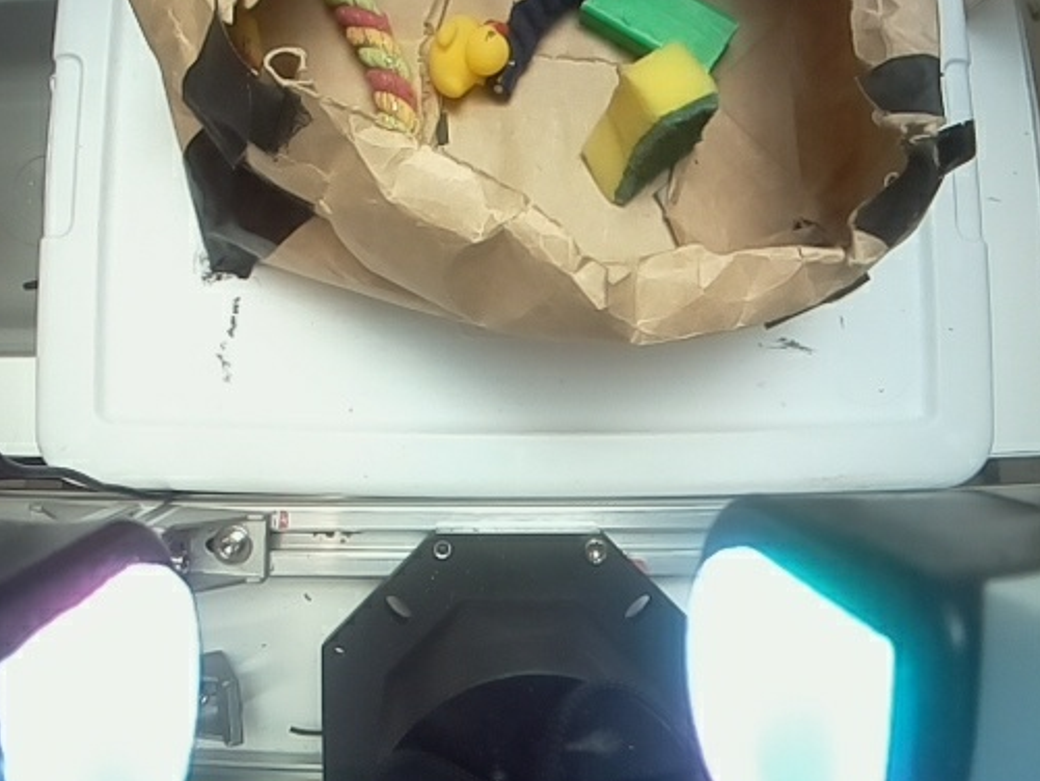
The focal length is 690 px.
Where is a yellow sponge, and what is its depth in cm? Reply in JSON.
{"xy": [652, 121], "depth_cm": 24.4}
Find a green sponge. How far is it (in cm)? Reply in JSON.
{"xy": [657, 13], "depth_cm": 27.9}
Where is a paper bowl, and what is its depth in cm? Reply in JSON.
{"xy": [416, 194], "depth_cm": 17.5}
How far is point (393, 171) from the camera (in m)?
0.18
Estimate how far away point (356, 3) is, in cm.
28.0
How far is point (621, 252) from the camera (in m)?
0.29
